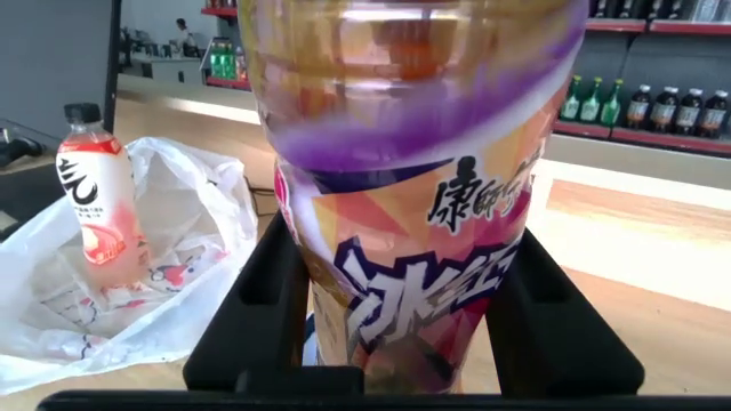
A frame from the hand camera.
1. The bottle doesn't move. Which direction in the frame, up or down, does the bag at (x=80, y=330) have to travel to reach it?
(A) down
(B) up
B
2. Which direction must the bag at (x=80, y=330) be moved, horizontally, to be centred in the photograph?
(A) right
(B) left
A
